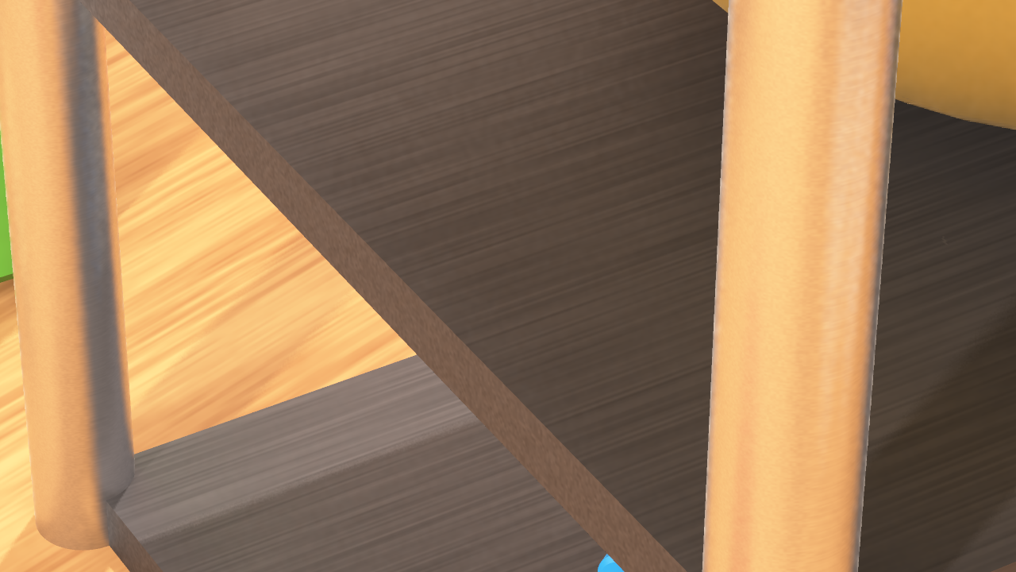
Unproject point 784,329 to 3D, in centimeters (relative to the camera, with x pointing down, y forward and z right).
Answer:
(0.5, 46.6, 3.5)

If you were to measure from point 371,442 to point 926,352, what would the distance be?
21.5cm

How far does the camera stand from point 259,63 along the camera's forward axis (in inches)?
24.98

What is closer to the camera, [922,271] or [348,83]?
[922,271]

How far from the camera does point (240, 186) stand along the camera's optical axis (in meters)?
0.858

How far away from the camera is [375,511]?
0.744 meters

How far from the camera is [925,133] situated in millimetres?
618

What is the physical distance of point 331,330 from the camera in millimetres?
813

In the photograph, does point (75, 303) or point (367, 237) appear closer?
point (367, 237)

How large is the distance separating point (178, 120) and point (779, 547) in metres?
0.415

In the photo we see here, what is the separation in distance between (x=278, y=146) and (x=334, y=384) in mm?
169

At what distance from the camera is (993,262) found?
58.9 centimetres

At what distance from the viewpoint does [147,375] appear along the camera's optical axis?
80.0cm

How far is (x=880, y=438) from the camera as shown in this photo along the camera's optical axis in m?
0.552

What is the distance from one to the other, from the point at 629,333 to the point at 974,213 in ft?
0.213

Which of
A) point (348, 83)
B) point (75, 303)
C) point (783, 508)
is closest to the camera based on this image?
point (783, 508)

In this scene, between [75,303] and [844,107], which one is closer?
[844,107]

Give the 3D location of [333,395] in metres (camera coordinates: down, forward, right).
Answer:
(0.023, 0.775, -0.036)

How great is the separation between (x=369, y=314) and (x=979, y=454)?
287 millimetres

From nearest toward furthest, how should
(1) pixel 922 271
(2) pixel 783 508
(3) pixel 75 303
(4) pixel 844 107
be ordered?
1. (4) pixel 844 107
2. (2) pixel 783 508
3. (1) pixel 922 271
4. (3) pixel 75 303

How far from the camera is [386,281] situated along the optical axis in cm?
59.0

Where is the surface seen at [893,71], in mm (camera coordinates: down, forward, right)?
(-26, 451, 47)
